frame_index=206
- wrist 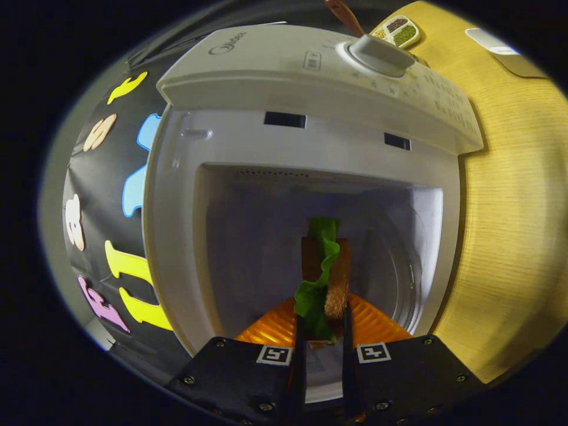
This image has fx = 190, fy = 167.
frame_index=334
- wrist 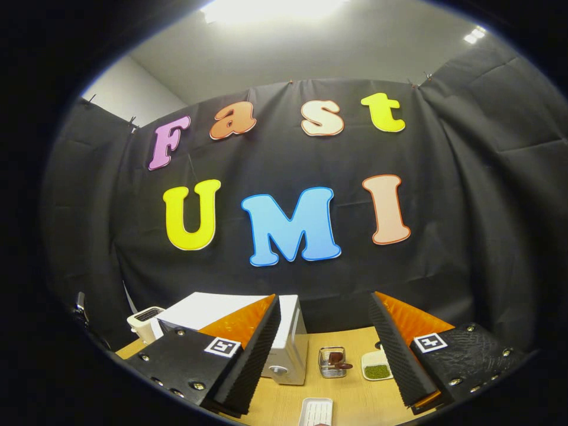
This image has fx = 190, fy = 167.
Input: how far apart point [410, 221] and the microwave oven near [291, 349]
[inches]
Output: 26.0 in
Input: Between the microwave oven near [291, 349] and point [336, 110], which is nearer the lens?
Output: The microwave oven near [291, 349]
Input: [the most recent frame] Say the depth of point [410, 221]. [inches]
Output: 24.7 in
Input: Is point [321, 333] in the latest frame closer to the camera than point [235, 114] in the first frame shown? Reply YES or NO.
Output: NO
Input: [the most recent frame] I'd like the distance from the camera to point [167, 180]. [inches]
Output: 30.8 in
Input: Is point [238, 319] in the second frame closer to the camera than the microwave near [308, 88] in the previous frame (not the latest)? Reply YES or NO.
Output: NO
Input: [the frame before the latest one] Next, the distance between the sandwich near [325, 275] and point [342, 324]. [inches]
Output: 1.5 in
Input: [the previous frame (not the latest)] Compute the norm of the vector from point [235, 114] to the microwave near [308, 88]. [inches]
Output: 1.5 in
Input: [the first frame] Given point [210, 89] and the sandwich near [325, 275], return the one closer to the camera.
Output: Point [210, 89]
